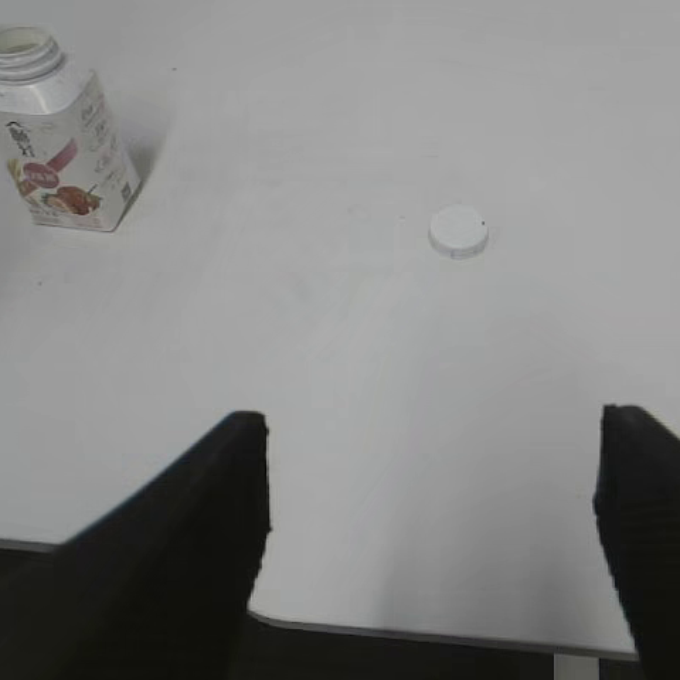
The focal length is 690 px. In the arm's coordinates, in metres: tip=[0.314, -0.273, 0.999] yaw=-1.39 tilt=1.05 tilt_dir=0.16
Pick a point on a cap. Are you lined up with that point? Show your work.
Cap: pixel (458, 231)
Where the gripper would land if it went straight down: (409, 678)
Offset right in the image ≈ 0.030 m
Offset up in the image ≈ 0.266 m
Image right, in the arm's axes = (cos(yaw), sin(yaw)) = (cos(-1.39), sin(-1.39)) = (0.180, -0.984)
Image up, in the arm's axes = (-sin(yaw), cos(yaw)) = (0.984, 0.180)
Move = offset right × image right + offset up × image up = 0.030 × (0.180, -0.984) + 0.266 × (0.984, 0.180) = (0.267, 0.018) m
Goal = tip + move = (0.314, -0.273) + (0.267, 0.018) = (0.581, -0.255) m
Length of the move = √(0.267² + 0.018²) = 0.268 m
Lined up (within 0.02 m)? 0.268 ≥ 0.02, so no
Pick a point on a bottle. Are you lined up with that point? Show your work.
Bottle: pixel (55, 133)
Where the gripper would land if it went straight down: (409, 678)
Offset right in the image ≈ -0.205 m
Offset up in the image ≈ 0.273 m
Image right, in the arm's axes = (cos(yaw), sin(yaw)) = (cos(-1.39), sin(-1.39)) = (0.180, -0.984)
Image up, in the arm's axes = (-sin(yaw), cos(yaw)) = (0.984, 0.180)
Move = offset right × image right + offset up × image up = -0.205 × (0.180, -0.984) + 0.273 × (0.984, 0.180) = (0.232, 0.251) m
Goal = tip + move = (0.314, -0.273) + (0.232, 0.251) = (0.546, -0.022) m
Length of the move = √(0.232² + 0.251²) = 0.342 m
Lined up (within 0.02 m)? 0.342 ≥ 0.02, so no
